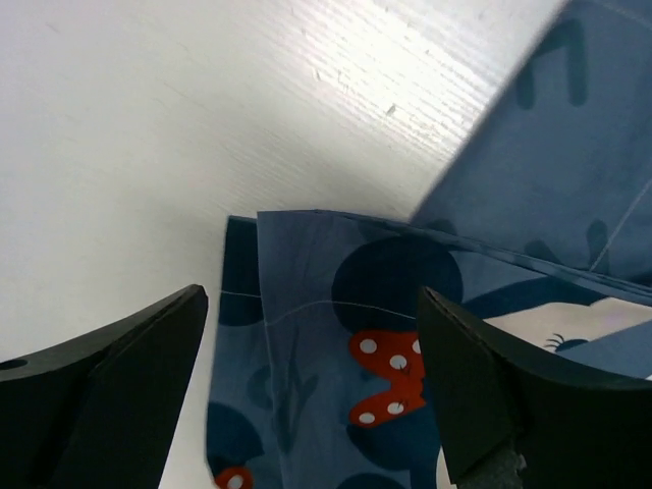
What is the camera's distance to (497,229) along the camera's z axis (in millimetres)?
225

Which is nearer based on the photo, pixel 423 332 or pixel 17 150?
pixel 423 332

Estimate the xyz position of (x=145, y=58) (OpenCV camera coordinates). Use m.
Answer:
(-0.099, -0.105, 0.216)

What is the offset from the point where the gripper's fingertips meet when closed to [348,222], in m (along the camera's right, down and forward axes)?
(0.019, -0.032, 0.076)

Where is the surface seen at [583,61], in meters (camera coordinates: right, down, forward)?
(0.129, -0.095, 0.198)

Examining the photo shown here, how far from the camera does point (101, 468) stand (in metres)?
0.082

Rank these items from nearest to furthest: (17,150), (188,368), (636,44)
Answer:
(188,368)
(636,44)
(17,150)

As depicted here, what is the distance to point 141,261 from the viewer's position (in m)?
0.253

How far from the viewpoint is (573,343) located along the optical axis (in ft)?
0.728

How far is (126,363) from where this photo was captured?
9.0 centimetres

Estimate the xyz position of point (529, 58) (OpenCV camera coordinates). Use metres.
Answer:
(0.103, -0.097, 0.200)

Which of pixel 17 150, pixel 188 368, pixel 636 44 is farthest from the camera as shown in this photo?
pixel 17 150

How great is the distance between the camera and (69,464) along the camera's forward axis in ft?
0.239

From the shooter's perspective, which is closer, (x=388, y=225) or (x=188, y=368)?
(x=188, y=368)

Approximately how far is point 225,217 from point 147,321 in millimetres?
142

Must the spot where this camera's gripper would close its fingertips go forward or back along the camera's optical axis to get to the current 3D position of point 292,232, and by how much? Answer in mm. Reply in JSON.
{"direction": "forward", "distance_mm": 81}

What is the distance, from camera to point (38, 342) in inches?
10.98

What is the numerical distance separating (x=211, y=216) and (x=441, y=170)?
13.6 cm

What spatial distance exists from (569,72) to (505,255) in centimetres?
9.8

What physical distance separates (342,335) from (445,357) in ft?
0.431

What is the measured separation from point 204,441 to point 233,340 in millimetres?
92

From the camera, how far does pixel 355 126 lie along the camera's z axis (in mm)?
217

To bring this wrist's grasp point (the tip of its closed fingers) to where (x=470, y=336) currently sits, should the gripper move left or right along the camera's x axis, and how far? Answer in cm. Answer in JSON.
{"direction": "right", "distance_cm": 4.1}

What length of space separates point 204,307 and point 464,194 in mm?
153

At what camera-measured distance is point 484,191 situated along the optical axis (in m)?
0.221

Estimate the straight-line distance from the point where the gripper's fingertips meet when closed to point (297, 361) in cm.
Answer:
10.9
